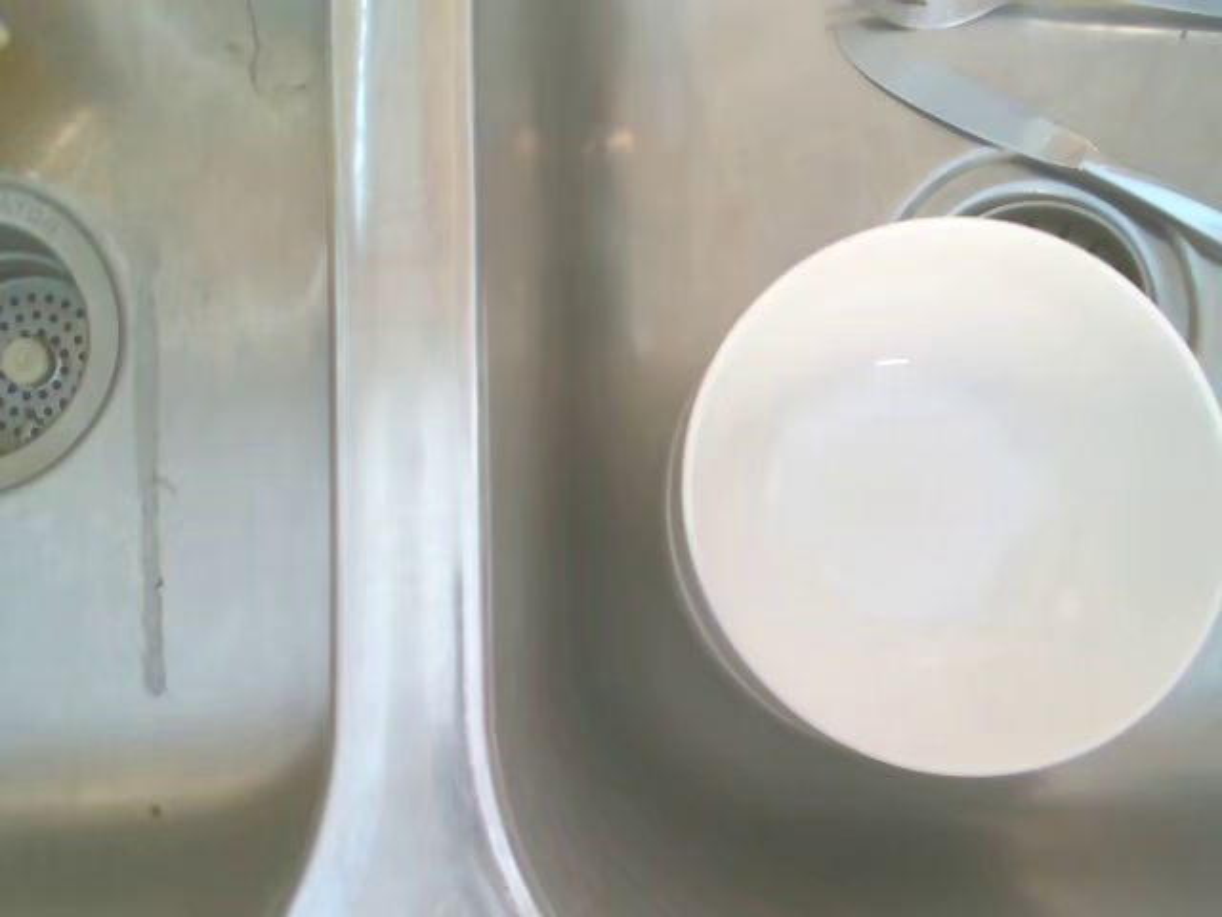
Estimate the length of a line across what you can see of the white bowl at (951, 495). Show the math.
Actual size: about 15.6 cm
Edges: (951, 220), (951, 774)
Apparent size = 774 - 220 = 554 px
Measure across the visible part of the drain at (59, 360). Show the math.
Actual size: about 9.5 cm
Edges: (59, 205), (59, 459)
Apparent size = 459 - 205 = 254 px
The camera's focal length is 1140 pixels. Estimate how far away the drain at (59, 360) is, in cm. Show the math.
Distance = focal length * actual size / apparent size = 1140 * 9.5 / 254 = 42.6 cm
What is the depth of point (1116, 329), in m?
0.34
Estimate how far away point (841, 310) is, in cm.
34.4
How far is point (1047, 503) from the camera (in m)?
0.36
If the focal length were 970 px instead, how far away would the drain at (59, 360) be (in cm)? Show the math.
Distance = focal length * actual size / apparent size = 970 * 9.5 / 254 = 36.3 cm
